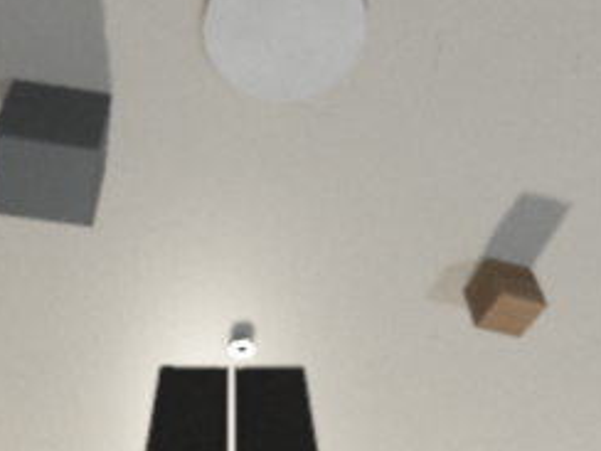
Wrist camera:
Straight-line distance, the coaster at [284, 25] to the nut at [242, 343]: 25.4 cm.
In terms of distance to the camera, between the nut at [242, 343] and the block at [50, 154] the larger belongs to the nut.
The camera sees the coaster at [284, 25] at a depth of 38.9 cm.
The range from the camera to the spot at pixel [153, 144] is 43.7 cm.
The distance between the lens and the spot at pixel [3, 30] is 38.0 cm.
